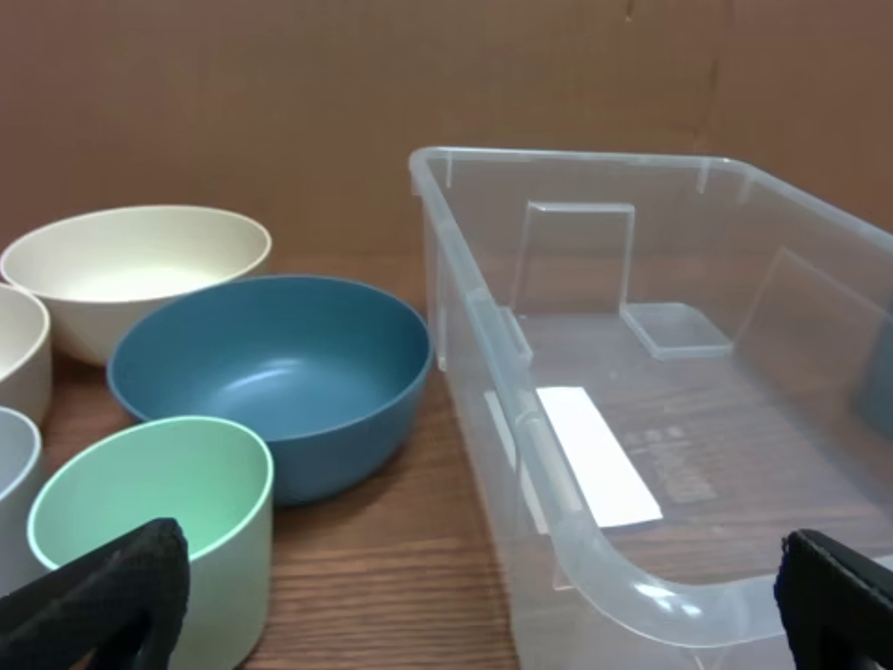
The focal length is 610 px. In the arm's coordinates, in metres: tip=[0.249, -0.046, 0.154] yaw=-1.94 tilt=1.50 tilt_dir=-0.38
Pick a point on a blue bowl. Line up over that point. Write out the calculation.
Blue bowl: at (289, 354)
Spot straight below the gripper: below the image
Gap right in the image ≈ -0.122 m
Gap up in the image ≈ 0.286 m
Image right, in the arm's axes = (cos(yaw), sin(yaw)) = (cos(-1.94), sin(-1.94)) = (-0.361, -0.933)
Image up, in the arm's axes = (-sin(yaw), cos(yaw)) = (0.933, -0.361)
Move = gap right × image right + gap up × image up = -0.122 × (-0.361, -0.933) + 0.286 × (0.933, -0.361) = (0.311, 0.011) m
Target = tip + move = (0.249, -0.046) + (0.311, 0.011) = (0.560, -0.035) m
Distance to move = √(0.311² + 0.011²) = 0.311 m
Lined up before moving (within 0.02 m)? 0.311 ≥ 0.02, so no
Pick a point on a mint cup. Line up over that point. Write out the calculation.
Mint cup: at (181, 468)
Spot straight below the gripper: below the image
Gap right in the image ≈ -0.118 m
Gap up in the image ≈ 0.124 m
Image right, in the arm's axes = (cos(yaw), sin(yaw)) = (cos(-1.94), sin(-1.94)) = (-0.361, -0.933)
Image up, in the arm's axes = (-sin(yaw), cos(yaw)) = (0.933, -0.361)
Move = gap right × image right + gap up × image up = -0.118 × (-0.361, -0.933) + 0.124 × (0.933, -0.361) = (0.158, 0.065) m
Target = tip + move = (0.249, -0.046) + (0.158, 0.065) = (0.407, 0.019) m
Distance to move = √(0.158² + 0.065²) = 0.171 m
Lined up before moving (within 0.02 m)? 0.171 ≥ 0.02, so no
